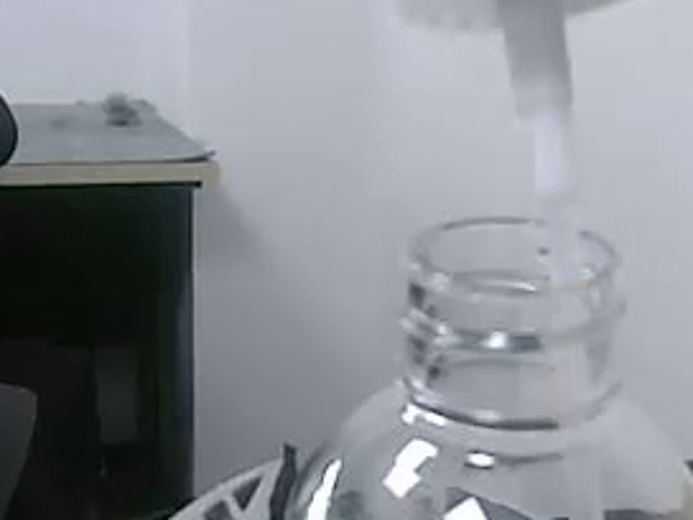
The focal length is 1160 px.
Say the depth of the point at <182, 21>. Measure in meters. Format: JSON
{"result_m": 1.60}

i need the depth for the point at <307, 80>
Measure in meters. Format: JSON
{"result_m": 1.60}

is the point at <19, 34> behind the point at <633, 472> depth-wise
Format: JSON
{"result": true}

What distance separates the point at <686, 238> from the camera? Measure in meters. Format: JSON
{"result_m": 0.96}

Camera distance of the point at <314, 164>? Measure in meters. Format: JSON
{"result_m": 1.62}

